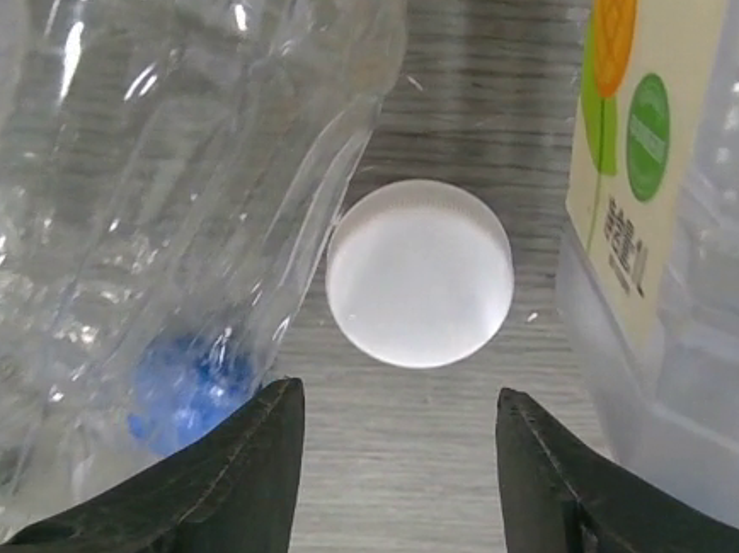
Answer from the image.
### width of the white cap? Report lengths in inches.
1.5

### How far does the camera sit from the bottle near (133, 65)? Report lengths in inches.
5.5

### Please estimate how far the bottle near (133, 65) lies from the white cap near (419, 254). Report lengths in inches.
2.6

